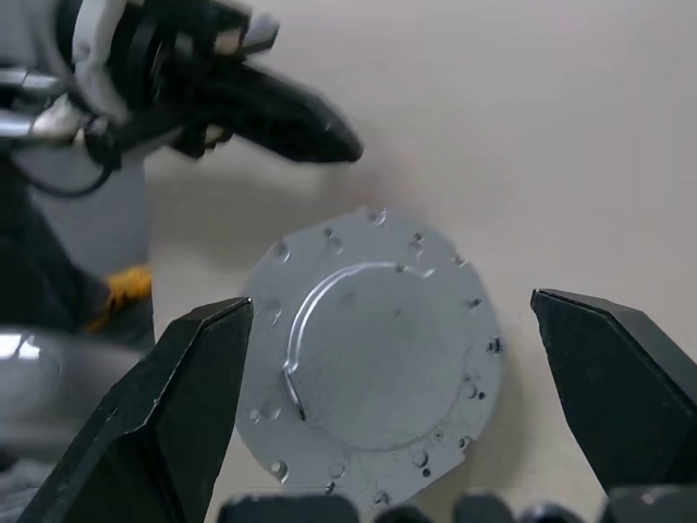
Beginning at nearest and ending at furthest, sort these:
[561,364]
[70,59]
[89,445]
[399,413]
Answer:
[89,445] → [561,364] → [399,413] → [70,59]

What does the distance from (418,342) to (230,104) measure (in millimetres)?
130

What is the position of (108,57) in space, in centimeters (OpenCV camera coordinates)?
(-9.6, -8.3, 17.4)

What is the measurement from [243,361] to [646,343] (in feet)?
0.249

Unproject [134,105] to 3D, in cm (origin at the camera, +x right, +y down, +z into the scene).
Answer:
(-9.2, -6.8, 18.7)

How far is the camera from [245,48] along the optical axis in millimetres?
200

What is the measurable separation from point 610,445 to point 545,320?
0.030 metres

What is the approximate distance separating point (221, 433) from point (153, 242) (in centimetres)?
20.1

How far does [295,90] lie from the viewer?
191mm

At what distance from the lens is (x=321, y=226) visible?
0.137 meters

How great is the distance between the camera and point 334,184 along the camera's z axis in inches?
10.01

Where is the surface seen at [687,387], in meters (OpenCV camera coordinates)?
(0.049, 0.018, 0.060)

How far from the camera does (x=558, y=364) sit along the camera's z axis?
0.295 feet

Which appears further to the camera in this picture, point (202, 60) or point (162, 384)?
point (202, 60)

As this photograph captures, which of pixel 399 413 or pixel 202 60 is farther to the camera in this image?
pixel 202 60

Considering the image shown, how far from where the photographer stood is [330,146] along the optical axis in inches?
7.68

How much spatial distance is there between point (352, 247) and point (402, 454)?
0.066 m

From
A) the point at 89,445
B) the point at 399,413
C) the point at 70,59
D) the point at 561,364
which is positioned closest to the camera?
the point at 89,445

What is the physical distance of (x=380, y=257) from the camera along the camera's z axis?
136 millimetres

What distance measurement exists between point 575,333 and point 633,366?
1.7 centimetres

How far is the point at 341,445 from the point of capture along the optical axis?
0.122m

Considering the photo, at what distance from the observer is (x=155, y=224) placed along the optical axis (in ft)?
0.851
